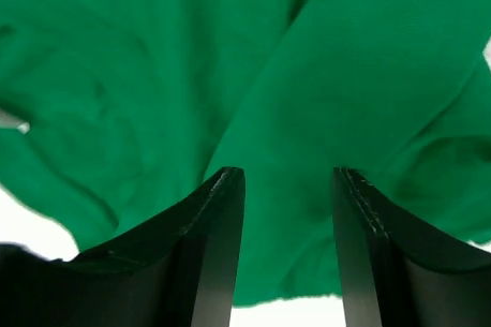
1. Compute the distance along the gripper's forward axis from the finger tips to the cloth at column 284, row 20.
49 millimetres
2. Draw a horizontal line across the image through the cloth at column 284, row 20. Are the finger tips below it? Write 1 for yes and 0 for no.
1
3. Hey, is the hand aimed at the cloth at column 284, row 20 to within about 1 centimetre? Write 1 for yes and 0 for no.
0
